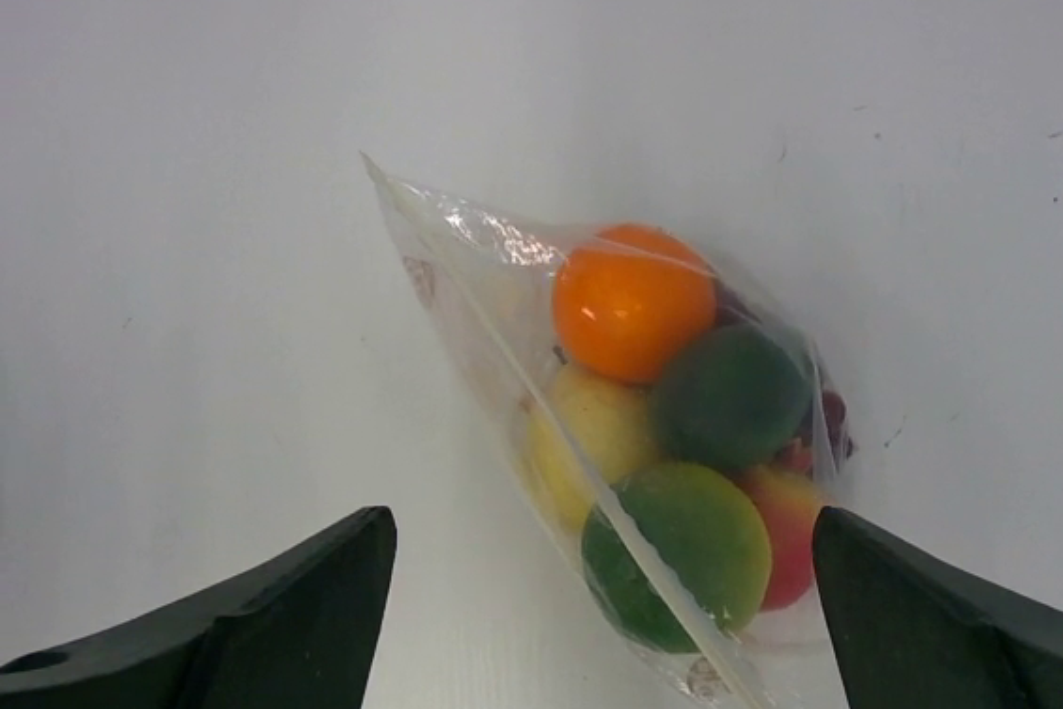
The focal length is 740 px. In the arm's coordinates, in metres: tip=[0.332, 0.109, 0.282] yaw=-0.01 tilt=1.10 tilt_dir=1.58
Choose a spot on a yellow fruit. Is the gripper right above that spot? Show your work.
Yellow fruit: pixel (604, 412)
Spot straight below the gripper: (620, 560)
Offset right in the picture ≈ -0.008 m
Offset up in the picture ≈ 0.067 m
Picture right, in the arm's axes = (cos(yaw), sin(yaw)) = (cos(-0.01), sin(-0.01)) = (1.000, -0.010)
Picture up, in the arm's axes = (-sin(yaw), cos(yaw)) = (0.010, 1.000)
Move = offset right · picture right + offset up · picture up = -0.008 · (1.000, -0.010) + 0.067 · (0.010, 1.000) = (-0.007, 0.067) m
Goal = tip + move = (0.332, 0.109) + (-0.007, 0.067) = (0.325, 0.176) m
Distance to move = √((-0.007)² + 0.067²) = 0.067 m
Lined up (within 0.02 m)? 0.067 ≥ 0.02, so no
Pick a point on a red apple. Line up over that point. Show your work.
Red apple: pixel (787, 499)
Spot straight below the gripper: (620, 560)
Offset right in the picture ≈ 0.069 m
Offset up in the picture ≈ 0.026 m
Picture right, in the arm's axes = (cos(yaw), sin(yaw)) = (cos(-0.01), sin(-0.01)) = (1.000, -0.010)
Picture up, in the arm's axes = (-sin(yaw), cos(yaw)) = (0.010, 1.000)
Move = offset right · picture right + offset up · picture up = 0.069 · (1.000, -0.010) + 0.026 · (0.010, 1.000) = (0.069, 0.025) m
Goal = tip + move = (0.332, 0.109) + (0.069, 0.025) = (0.401, 0.134) m
Distance to move = √(0.069² + 0.025²) = 0.073 m
Lined up to begin with (within 0.02 m)? 0.073 ≥ 0.02, so no
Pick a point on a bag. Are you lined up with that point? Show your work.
Bag: pixel (666, 418)
Spot straight below the gripper: (620, 560)
Offset right in the picture ≈ 0.019 m
Offset up in the picture ≈ 0.060 m
Picture right, in the arm's axes = (cos(yaw), sin(yaw)) = (cos(-0.01), sin(-0.01)) = (1.000, -0.010)
Picture up, in the arm's axes = (-sin(yaw), cos(yaw)) = (0.010, 1.000)
Move = offset right · picture right + offset up · picture up = 0.019 · (1.000, -0.010) + 0.060 · (0.010, 1.000) = (0.020, 0.060) m
Goal = tip + move = (0.332, 0.109) + (0.020, 0.060) = (0.352, 0.169) m
Distance to move = √(0.020² + 0.060²) = 0.063 m
Lined up (within 0.02 m)? 0.063 ≥ 0.02, so no
